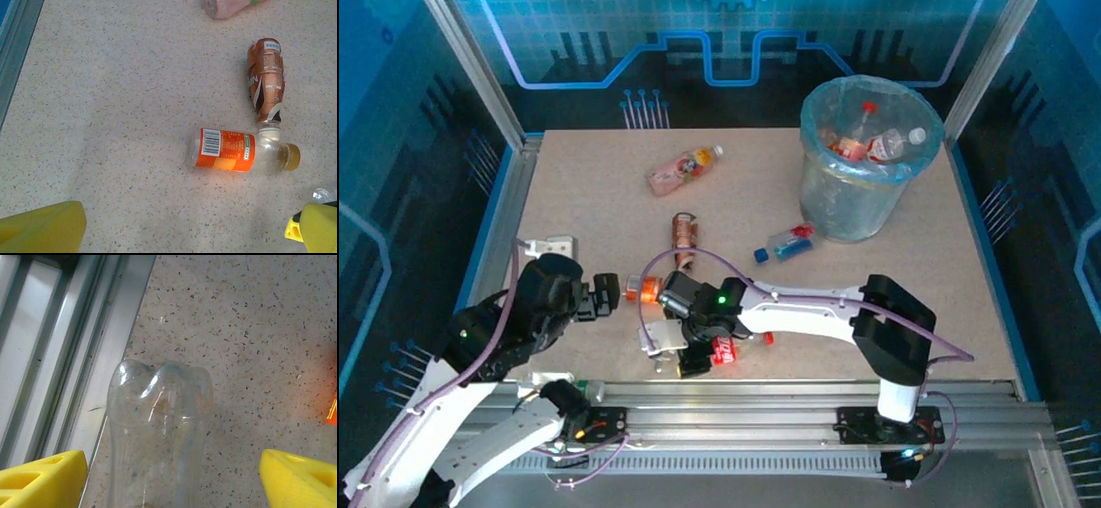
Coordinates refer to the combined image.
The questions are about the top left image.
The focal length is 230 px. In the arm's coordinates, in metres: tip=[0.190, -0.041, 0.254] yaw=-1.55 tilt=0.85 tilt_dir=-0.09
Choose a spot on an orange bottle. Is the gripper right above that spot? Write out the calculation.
Orange bottle: pixel (226, 150)
Going straight down, the gripper lands at: (172, 218)
Offset right in the picture: about 0.069 m
Offset up in the picture: about 0.085 m
Picture right, in the arm's axes = (cos(yaw), sin(yaw)) = (cos(-1.55), sin(-1.55)) = (0.021, -1.000)
Picture up, in the arm's axes = (-sin(yaw), cos(yaw)) = (1.000, 0.021)
Move = offset right * picture right + offset up * picture up = 0.069 * (0.021, -1.000) + 0.085 * (1.000, 0.021) = (0.086, -0.067) m
Target = tip + move = (0.190, -0.041) + (0.086, -0.067) = (0.276, -0.108) m
Length of the move = sqrt(0.086^2 + (-0.067)^2) = 0.109 m
Lined up (within 0.02 m)? 0.109 >= 0.02, so no
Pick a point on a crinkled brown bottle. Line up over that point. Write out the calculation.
Crinkled brown bottle: pixel (265, 77)
Going straight down, the gripper lands at: (172, 218)
Offset right in the picture: about 0.135 m
Offset up in the picture: about 0.202 m
Picture right, in the arm's axes = (cos(yaw), sin(yaw)) = (cos(-1.55), sin(-1.55)) = (0.021, -1.000)
Picture up, in the arm's axes = (-sin(yaw), cos(yaw)) = (1.000, 0.021)
Move = offset right * picture right + offset up * picture up = 0.135 * (0.021, -1.000) + 0.202 * (1.000, 0.021) = (0.205, -0.131) m
Target = tip + move = (0.190, -0.041) + (0.205, -0.131) = (0.395, -0.172) m
Length of the move = sqrt(0.205^2 + (-0.131)^2) = 0.243 m
Lined up to begin with (within 0.02 m)? 0.243 >= 0.02, so no
